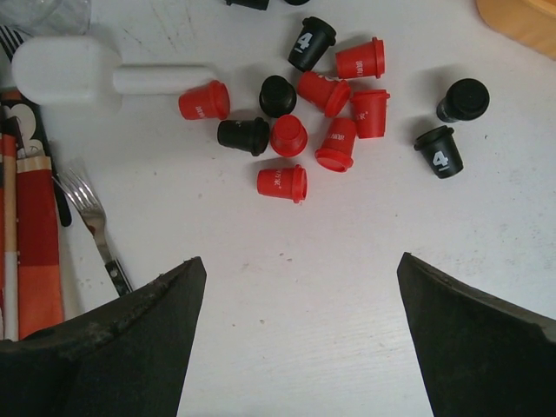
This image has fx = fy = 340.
<question>Could you estimate how far the fork at (91,221) is from the camera? I need it in m.</question>
<answer>approximately 0.345 meters</answer>
<question>Could you estimate how far the point at (205,329) is from the camera? I need it in m.</question>
<answer>approximately 0.344 meters</answer>
<question>Could you estimate how far the striped cloth at (30,226) is from the camera? I need it in m.</question>
<answer>approximately 0.326 meters</answer>
<question>Could you estimate how far the white scoop at (70,73) is from the camera? I need it in m.</question>
<answer>approximately 0.304 meters</answer>
<question>Could you estimate how far the point at (424,241) is from the camera? I need it in m.</question>
<answer>approximately 0.334 meters</answer>
<question>Could you estimate how far the point at (185,162) is from the camera? I need it in m.</question>
<answer>approximately 0.343 meters</answer>
<question>How far apart, point to point, are the striped cloth at (30,226) and the white scoop at (70,73)? I need it in m.</question>
<answer>approximately 0.150 meters</answer>
